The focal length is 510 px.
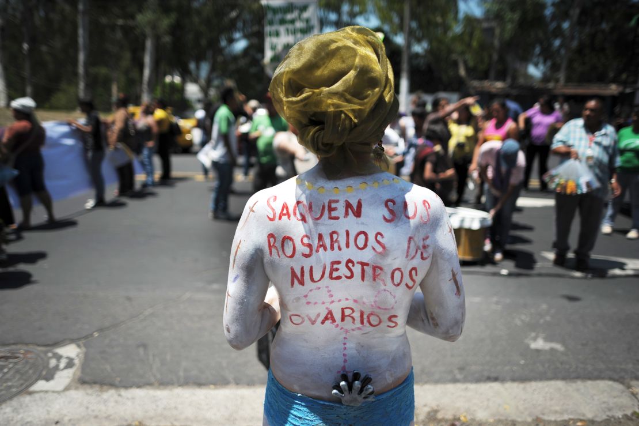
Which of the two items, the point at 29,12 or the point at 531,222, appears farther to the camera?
the point at 29,12

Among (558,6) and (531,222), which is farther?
(558,6)

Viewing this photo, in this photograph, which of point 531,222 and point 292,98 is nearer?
point 292,98

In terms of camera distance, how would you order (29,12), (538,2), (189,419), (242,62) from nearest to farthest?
1. (189,419)
2. (29,12)
3. (538,2)
4. (242,62)

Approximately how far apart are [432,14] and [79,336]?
23.6 meters

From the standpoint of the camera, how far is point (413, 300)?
1602mm

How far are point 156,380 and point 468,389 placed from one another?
214cm

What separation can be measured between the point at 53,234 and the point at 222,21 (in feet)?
98.2

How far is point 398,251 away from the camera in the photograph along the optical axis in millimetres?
1373

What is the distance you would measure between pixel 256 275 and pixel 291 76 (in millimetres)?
549

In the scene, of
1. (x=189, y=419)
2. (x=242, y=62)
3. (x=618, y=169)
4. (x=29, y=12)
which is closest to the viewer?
(x=189, y=419)

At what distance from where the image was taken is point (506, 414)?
317cm

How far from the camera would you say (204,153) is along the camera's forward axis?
9797mm

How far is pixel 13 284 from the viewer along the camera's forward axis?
5.23m

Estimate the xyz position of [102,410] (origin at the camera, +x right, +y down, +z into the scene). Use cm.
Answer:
(-135, 123, 314)

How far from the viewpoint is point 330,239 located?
137 cm

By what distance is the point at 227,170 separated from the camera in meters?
8.03

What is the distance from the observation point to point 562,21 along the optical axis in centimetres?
2961

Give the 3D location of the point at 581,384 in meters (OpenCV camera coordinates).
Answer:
(1.80, 1.18, 3.49)

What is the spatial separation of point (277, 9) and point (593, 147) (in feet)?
13.7

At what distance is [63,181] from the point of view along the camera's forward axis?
920 centimetres

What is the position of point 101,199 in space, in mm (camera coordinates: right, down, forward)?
(-3953, -250, 9156)

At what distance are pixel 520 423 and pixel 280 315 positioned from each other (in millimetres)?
2272
